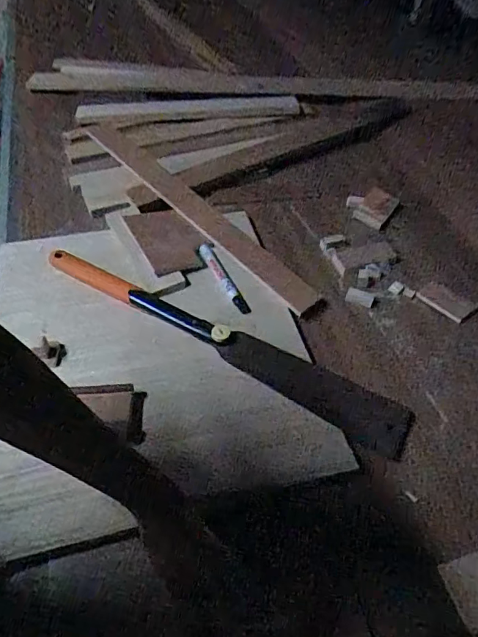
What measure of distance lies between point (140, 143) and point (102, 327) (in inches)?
21.40

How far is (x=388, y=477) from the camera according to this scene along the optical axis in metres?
0.562

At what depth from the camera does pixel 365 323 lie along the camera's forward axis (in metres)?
0.719

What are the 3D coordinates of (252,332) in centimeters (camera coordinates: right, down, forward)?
(1.9, 2.0, 67.7)

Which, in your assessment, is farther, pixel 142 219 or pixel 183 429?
pixel 142 219

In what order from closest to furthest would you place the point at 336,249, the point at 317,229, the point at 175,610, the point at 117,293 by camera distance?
the point at 175,610 → the point at 117,293 → the point at 336,249 → the point at 317,229

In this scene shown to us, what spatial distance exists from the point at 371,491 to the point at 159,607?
261 mm

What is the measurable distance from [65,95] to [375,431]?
1095mm

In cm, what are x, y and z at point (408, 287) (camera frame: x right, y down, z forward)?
(26.7, -5.0, 75.9)

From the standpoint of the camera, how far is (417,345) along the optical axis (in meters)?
0.700

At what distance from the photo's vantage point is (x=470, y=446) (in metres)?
0.593

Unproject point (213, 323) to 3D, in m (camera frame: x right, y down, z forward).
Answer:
(-0.036, 0.007, 0.672)

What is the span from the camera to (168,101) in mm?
1113

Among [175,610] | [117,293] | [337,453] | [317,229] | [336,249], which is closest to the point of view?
[175,610]

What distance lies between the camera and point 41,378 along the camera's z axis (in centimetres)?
40.3

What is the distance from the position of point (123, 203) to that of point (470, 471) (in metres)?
0.694

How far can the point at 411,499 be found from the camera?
1.796 feet

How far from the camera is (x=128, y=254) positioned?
789 millimetres

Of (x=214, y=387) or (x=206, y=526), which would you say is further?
(x=214, y=387)

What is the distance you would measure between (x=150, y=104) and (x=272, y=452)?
910 mm

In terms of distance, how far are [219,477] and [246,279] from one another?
311mm

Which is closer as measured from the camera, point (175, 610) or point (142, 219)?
point (175, 610)

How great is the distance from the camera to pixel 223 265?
77.2 cm
